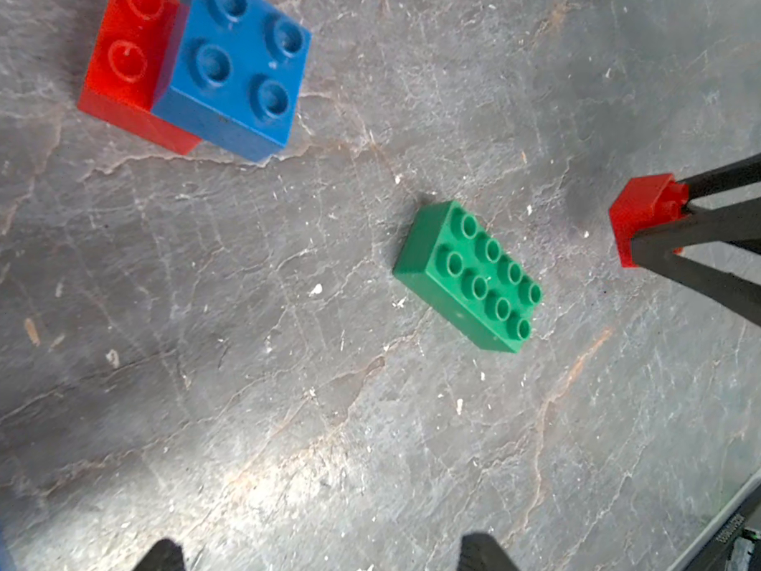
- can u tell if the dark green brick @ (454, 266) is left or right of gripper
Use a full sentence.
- With the gripper as reference, the dark green brick @ (454, 266) sits to the right.
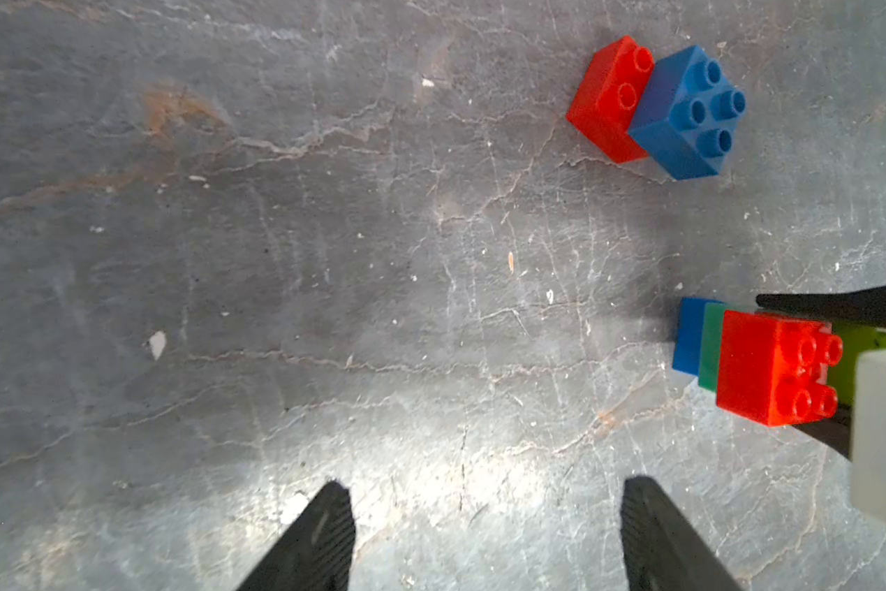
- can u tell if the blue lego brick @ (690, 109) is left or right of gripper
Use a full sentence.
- With the gripper as reference, the blue lego brick @ (690, 109) sits to the right.
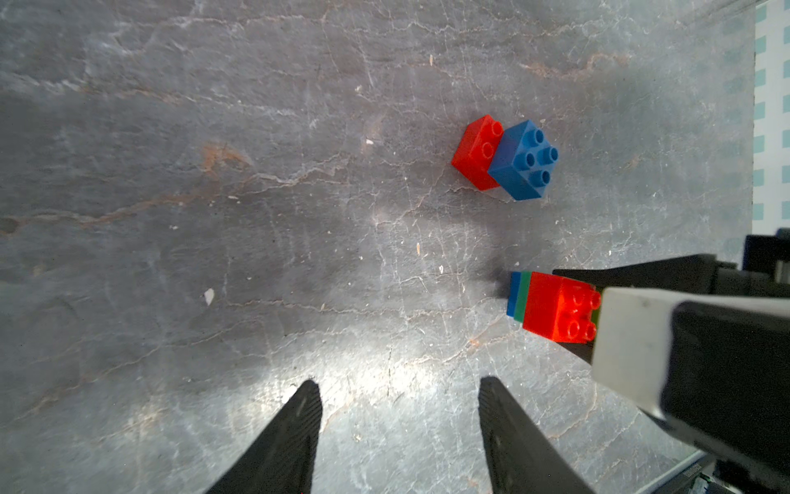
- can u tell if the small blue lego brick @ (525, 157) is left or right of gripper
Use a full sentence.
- With the gripper as reference, the small blue lego brick @ (525, 157) sits to the right.
